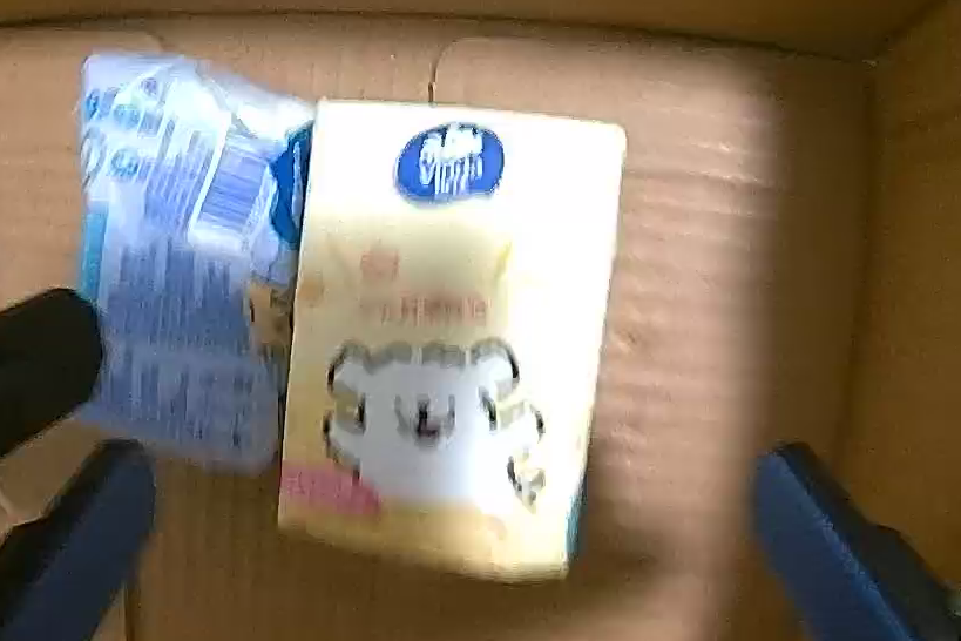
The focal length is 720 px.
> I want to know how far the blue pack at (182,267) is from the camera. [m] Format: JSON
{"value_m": 0.159}
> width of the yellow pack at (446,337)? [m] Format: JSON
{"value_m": 0.061}
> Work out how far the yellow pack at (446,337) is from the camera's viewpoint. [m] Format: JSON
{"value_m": 0.136}
